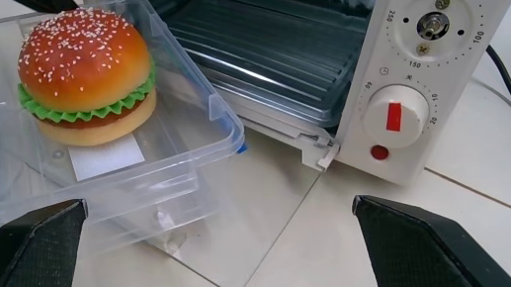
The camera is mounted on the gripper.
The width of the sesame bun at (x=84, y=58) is 0.08 meters.
